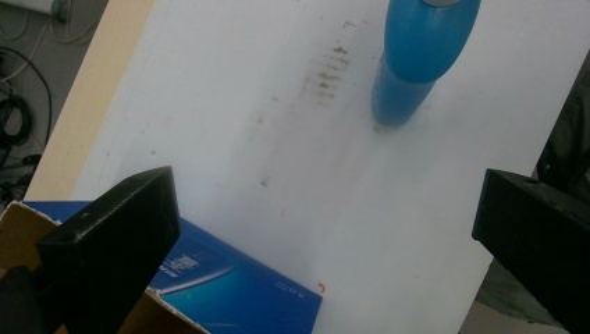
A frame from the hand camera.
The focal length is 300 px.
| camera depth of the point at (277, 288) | 30.7 cm |
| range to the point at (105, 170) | 40.9 cm |
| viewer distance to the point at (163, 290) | 20.9 cm |
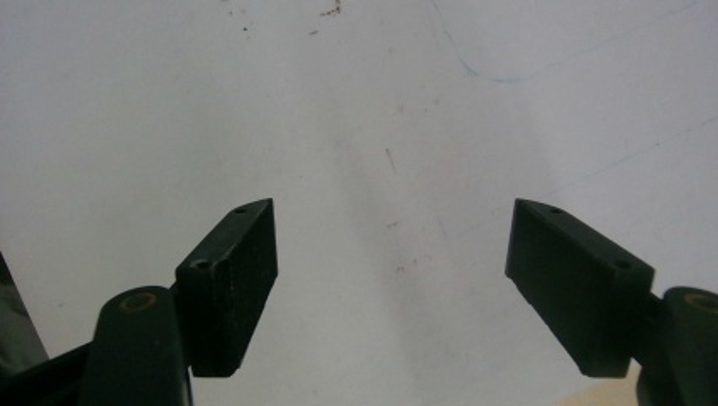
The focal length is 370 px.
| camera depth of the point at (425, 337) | 22.1 cm |
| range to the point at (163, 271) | 21.7 cm |
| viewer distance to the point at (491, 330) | 22.2 cm |
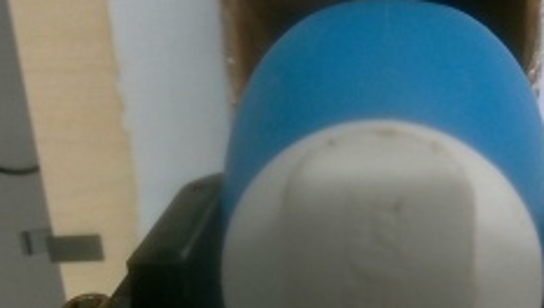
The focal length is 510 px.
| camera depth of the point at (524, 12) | 15.6 cm |
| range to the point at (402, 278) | 6.1 cm |
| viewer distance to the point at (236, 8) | 17.2 cm |
